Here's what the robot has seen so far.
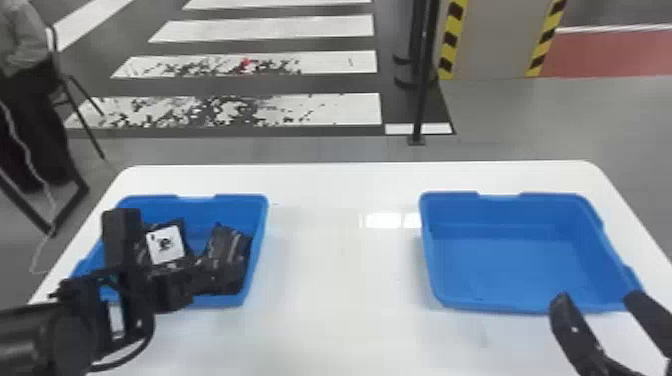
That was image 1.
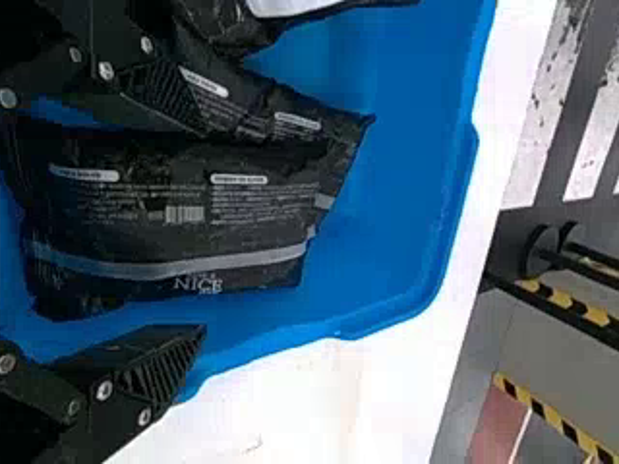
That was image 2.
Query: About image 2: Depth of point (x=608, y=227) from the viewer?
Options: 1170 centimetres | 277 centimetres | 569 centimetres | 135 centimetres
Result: 277 centimetres
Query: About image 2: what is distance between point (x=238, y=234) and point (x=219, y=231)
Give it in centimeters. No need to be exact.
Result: 1 centimetre
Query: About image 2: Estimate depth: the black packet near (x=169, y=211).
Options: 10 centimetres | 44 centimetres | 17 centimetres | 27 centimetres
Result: 17 centimetres
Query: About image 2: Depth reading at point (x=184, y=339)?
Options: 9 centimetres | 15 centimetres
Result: 15 centimetres
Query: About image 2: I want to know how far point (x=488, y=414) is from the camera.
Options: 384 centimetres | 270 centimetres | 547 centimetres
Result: 270 centimetres
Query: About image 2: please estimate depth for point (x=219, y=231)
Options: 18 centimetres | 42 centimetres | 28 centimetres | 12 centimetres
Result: 18 centimetres
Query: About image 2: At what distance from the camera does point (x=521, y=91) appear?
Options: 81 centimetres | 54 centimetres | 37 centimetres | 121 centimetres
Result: 37 centimetres
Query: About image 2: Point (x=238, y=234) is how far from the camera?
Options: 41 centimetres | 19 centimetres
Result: 19 centimetres
